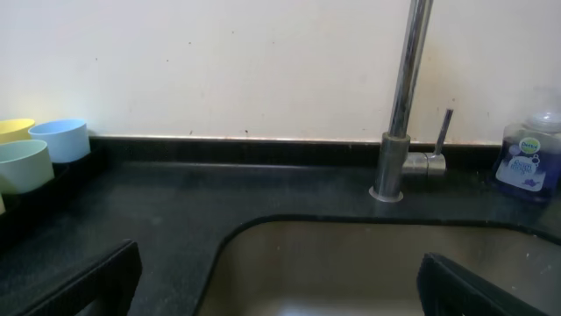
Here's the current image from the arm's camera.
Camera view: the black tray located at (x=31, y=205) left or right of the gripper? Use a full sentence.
The lateral correction needed for the black tray located at (x=31, y=205) is to the left.
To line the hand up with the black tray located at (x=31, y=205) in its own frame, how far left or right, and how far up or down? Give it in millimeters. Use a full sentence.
In the gripper's own frame, pointing the fingers straight at the black tray located at (x=31, y=205) calls for a shift of 321 mm left and 147 mm down.
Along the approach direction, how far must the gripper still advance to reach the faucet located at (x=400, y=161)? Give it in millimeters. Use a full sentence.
In the gripper's forward direction, the gap from the tips to the faucet located at (x=400, y=161) measures 268 mm.
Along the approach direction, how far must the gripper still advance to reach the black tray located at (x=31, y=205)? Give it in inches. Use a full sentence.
The fingertips would come level with the black tray located at (x=31, y=205) after a forward move of 8.6 in.
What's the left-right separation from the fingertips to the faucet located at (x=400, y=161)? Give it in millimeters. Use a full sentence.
The lateral move that lines the hand up with the faucet located at (x=400, y=161) is 156 mm right.
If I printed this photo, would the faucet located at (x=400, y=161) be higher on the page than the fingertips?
Yes.
